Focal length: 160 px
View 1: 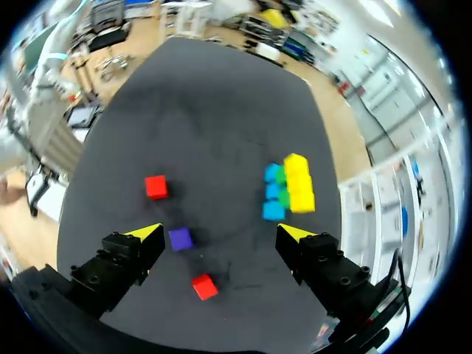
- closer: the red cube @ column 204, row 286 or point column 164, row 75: The red cube @ column 204, row 286
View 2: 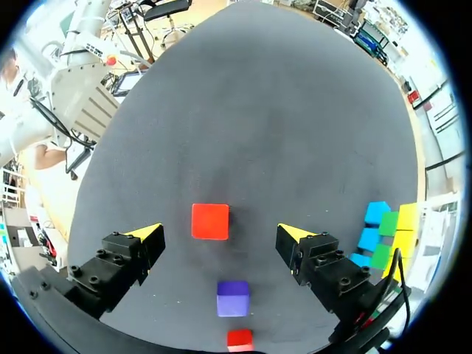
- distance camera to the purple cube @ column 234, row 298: 104 mm
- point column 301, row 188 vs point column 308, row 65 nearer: Point column 301, row 188
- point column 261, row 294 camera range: 130 mm
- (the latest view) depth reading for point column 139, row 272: 61 mm
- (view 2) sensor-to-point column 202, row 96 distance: 177 mm
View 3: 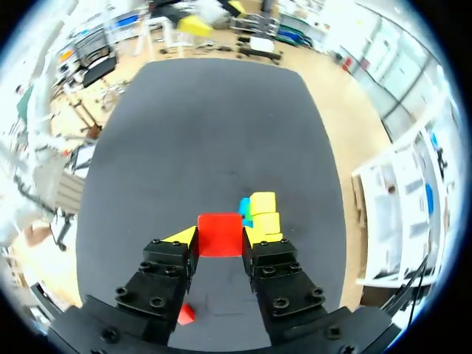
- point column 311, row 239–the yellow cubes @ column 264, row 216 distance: 171 mm
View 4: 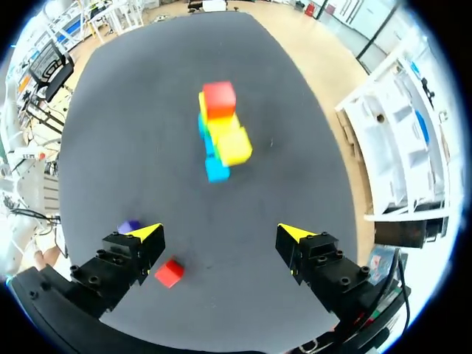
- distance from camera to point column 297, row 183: 252 mm
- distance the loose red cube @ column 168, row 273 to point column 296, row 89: 437 mm
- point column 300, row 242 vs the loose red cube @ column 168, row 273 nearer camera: Point column 300, row 242
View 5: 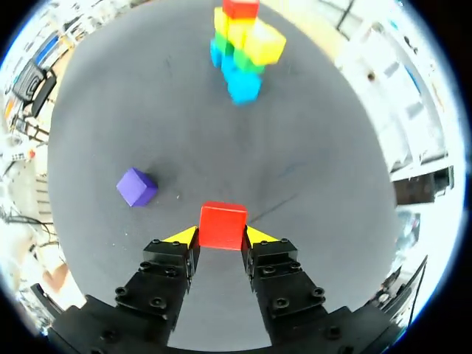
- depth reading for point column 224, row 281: 156 mm
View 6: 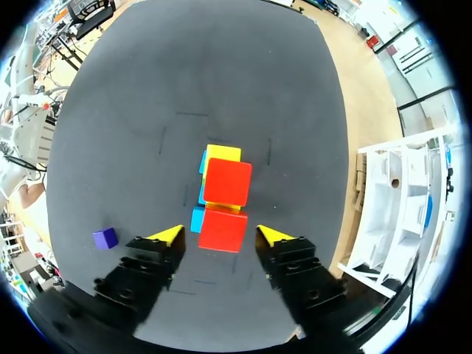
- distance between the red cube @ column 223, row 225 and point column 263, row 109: 203 mm
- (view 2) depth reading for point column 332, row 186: 153 mm
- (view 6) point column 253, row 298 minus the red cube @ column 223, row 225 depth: 118 mm
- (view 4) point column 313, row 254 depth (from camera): 62 mm
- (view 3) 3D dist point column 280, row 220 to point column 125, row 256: 332 mm
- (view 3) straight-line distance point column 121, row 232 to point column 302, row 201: 394 mm
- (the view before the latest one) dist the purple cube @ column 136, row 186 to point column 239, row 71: 178 mm
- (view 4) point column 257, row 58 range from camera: 312 mm
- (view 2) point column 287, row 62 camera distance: 192 mm
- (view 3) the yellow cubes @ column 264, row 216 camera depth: 210 mm
